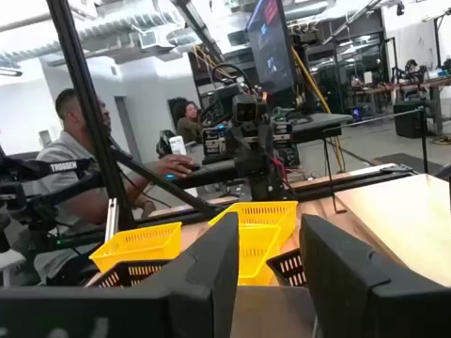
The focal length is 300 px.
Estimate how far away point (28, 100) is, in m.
4.03
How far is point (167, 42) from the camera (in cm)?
445.9
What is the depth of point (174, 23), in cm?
411.7
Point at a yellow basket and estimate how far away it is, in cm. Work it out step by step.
Location: (159, 247)
Endpoints: (90, 256), (179, 239)
Apparent size = sqrt((179 - 90)^2 + (256 - 239)^2) = 91 px
Real size: about 16.4 cm
Distance from the camera = focal length * real size / apparent size = 300 * 16.4 / 91 = 54.1 cm
